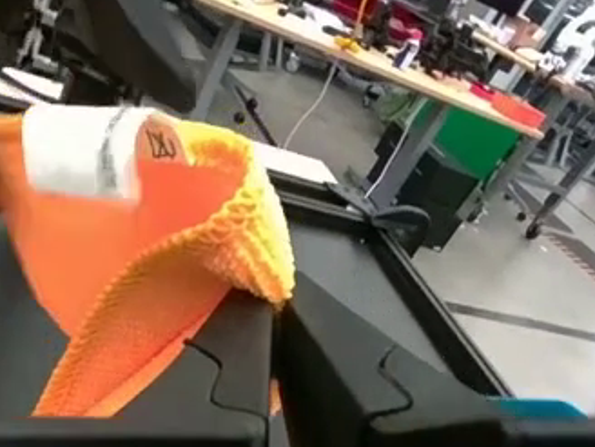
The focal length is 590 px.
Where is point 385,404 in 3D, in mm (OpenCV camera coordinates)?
(9, 18, 63)

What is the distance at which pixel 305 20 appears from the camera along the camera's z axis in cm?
233.4

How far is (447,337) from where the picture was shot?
602mm

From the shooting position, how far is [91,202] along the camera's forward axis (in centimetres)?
11.2

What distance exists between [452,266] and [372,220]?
2336mm

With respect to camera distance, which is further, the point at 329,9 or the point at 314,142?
the point at 314,142

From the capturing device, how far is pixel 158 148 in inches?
4.08

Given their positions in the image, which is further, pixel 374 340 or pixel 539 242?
pixel 539 242

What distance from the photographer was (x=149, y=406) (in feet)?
0.20

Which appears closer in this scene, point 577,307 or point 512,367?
point 512,367

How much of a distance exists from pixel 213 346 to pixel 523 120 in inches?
116.27

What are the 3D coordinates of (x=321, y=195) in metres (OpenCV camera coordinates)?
(0.027, -0.035, 0.735)

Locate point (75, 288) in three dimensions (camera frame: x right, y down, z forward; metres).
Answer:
(-0.049, 0.014, 0.125)

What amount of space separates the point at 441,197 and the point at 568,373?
0.94 meters

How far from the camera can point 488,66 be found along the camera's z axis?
293.0cm

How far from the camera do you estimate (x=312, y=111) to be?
3.74 metres

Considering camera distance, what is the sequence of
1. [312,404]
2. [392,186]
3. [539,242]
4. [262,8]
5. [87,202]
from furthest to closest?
[539,242], [392,186], [262,8], [87,202], [312,404]

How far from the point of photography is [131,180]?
10.5cm

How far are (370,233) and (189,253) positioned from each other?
2.072 ft

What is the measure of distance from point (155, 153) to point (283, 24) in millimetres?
2179

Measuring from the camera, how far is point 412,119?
118.21 inches

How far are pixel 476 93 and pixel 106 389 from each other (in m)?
2.93

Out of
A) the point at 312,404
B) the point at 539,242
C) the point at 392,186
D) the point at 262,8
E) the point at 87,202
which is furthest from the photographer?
the point at 539,242
